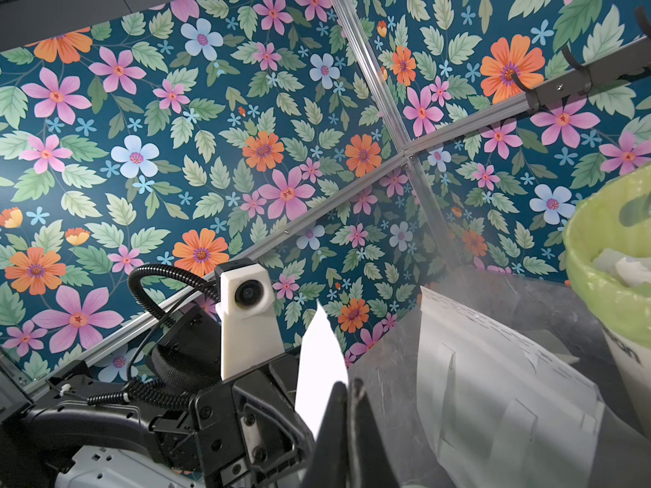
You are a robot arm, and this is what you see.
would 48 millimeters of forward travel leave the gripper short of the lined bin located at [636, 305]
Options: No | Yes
Yes
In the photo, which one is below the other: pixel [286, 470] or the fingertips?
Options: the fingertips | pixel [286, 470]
pixel [286, 470]
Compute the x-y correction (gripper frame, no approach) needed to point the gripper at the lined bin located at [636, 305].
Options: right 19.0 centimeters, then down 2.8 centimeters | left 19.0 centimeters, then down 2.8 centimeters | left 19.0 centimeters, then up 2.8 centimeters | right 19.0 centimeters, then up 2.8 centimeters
right 19.0 centimeters, then down 2.8 centimeters
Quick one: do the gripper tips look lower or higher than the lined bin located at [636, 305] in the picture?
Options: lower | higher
lower
